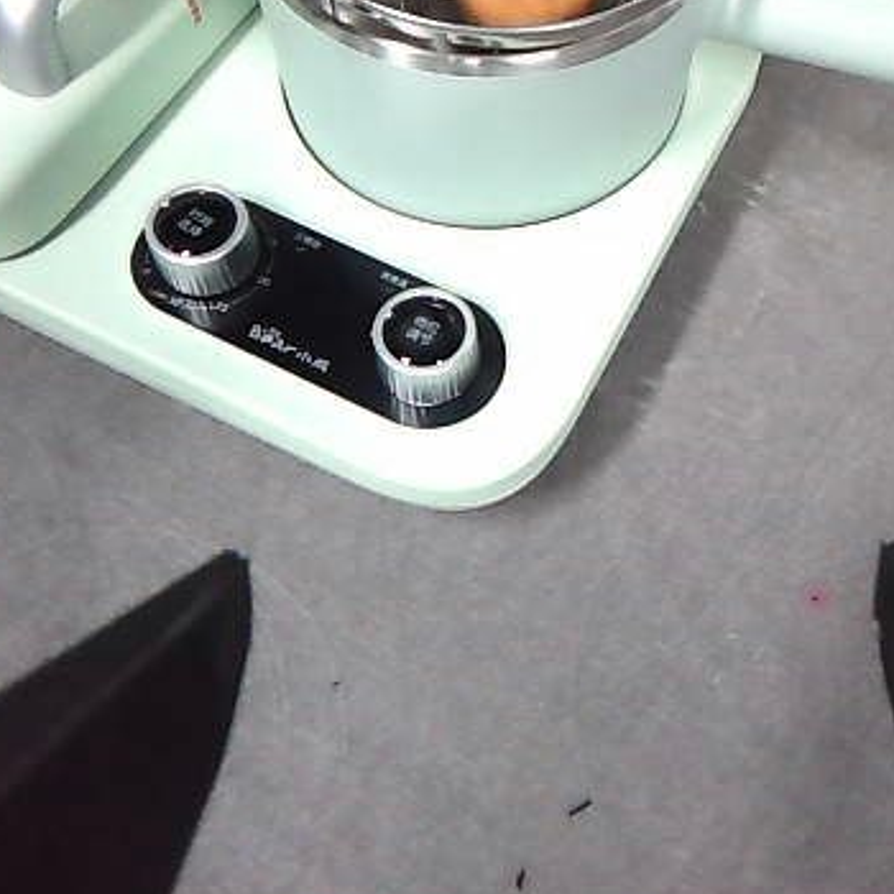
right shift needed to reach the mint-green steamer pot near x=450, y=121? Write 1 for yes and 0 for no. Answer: 0
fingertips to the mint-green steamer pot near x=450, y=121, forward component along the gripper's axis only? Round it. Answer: 10 in or so.
